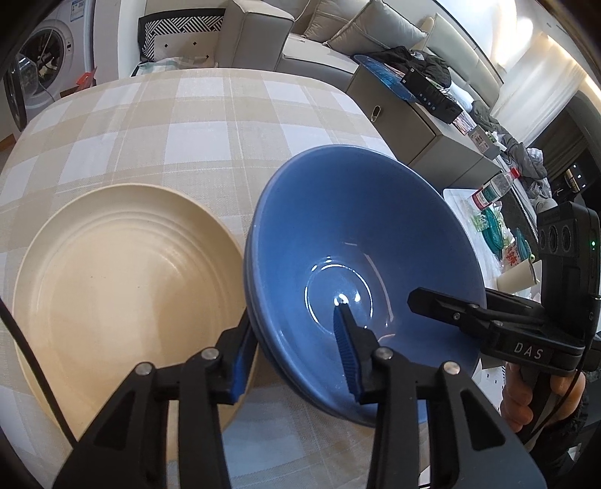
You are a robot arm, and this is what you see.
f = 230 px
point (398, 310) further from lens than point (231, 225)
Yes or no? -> No.
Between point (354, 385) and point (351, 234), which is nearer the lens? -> Point (354, 385).
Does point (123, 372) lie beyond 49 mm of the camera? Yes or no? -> Yes.
